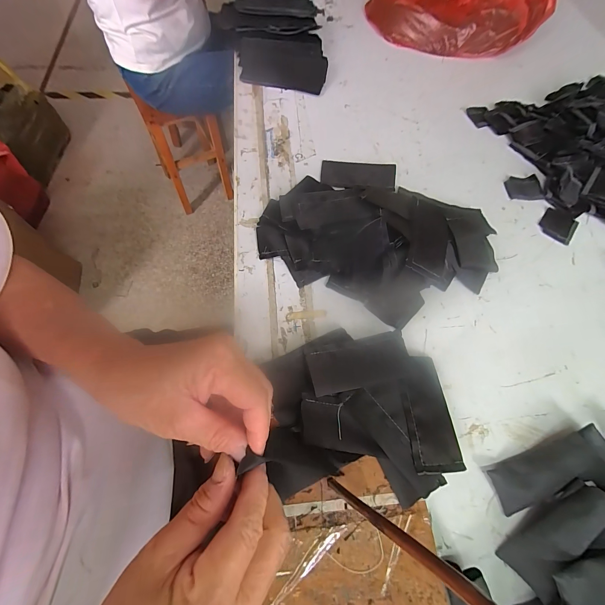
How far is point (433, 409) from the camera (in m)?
0.300
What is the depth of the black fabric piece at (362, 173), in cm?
45.2
